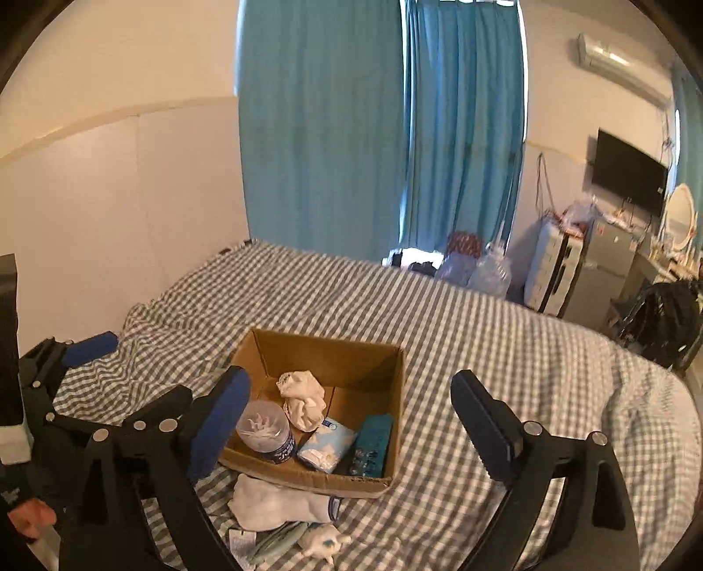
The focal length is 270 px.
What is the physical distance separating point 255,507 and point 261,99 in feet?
3.53

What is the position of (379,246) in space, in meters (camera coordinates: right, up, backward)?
(0.207, 0.358, -1.972)

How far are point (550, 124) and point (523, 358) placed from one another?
1927 millimetres

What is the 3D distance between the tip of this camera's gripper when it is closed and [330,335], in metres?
0.38

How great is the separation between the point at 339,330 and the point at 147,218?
0.54 metres

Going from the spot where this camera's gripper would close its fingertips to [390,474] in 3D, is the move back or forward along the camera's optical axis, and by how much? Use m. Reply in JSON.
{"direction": "forward", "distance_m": 0.089}

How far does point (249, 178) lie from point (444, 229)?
5.766 feet

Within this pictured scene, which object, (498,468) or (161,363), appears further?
(161,363)

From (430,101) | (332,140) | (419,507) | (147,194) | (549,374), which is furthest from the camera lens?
(430,101)

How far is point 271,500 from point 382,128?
1867mm

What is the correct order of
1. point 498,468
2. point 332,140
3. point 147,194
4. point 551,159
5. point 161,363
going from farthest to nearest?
point 551,159 > point 332,140 > point 147,194 > point 161,363 > point 498,468

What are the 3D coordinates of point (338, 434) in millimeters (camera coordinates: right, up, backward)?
(-17, -184, -323)

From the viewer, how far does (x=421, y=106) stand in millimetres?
1705

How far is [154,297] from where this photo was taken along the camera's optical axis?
0.57 metres

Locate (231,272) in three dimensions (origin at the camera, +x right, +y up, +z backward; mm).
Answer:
(-320, 58, -674)

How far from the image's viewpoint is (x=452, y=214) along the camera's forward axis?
2.07 meters

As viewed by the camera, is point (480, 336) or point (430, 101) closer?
point (480, 336)

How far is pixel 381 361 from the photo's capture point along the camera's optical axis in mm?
364

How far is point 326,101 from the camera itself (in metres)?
1.02

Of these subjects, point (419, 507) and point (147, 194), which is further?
point (147, 194)

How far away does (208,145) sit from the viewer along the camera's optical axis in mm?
597

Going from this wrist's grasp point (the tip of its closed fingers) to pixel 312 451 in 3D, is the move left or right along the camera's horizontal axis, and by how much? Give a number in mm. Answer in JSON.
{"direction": "left", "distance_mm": 50}

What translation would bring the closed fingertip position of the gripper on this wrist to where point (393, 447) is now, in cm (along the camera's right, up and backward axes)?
(4.2, -12.1, -11.6)

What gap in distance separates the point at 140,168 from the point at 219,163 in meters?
0.25

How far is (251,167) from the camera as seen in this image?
2.720 ft

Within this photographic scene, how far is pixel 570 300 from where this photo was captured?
1.38 m

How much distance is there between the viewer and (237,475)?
276 mm
